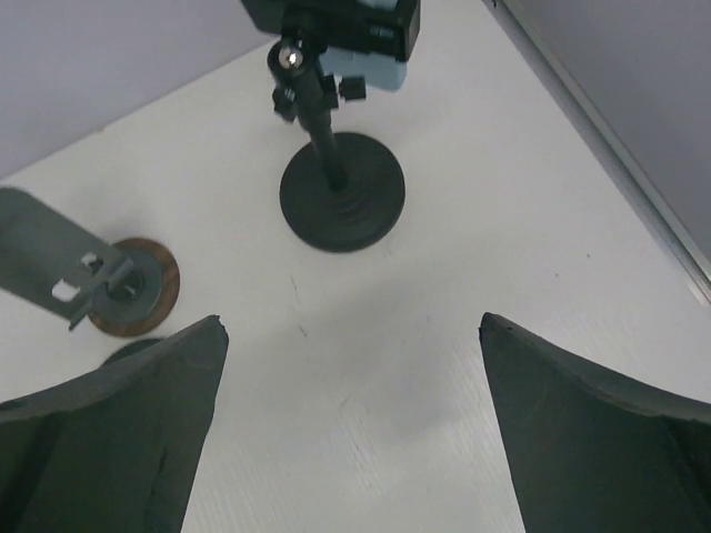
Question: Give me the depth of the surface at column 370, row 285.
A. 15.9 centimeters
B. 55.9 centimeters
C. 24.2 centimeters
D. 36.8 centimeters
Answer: D. 36.8 centimeters

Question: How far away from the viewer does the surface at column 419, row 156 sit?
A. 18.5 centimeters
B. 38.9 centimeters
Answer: B. 38.9 centimeters

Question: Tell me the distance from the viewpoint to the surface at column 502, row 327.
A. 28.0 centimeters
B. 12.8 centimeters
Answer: B. 12.8 centimeters

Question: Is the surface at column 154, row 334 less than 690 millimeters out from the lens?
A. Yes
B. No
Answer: A. Yes

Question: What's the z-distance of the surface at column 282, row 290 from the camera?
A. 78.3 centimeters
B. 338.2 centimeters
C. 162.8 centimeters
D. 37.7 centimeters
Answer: D. 37.7 centimeters

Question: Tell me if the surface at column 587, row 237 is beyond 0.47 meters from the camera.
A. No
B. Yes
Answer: A. No

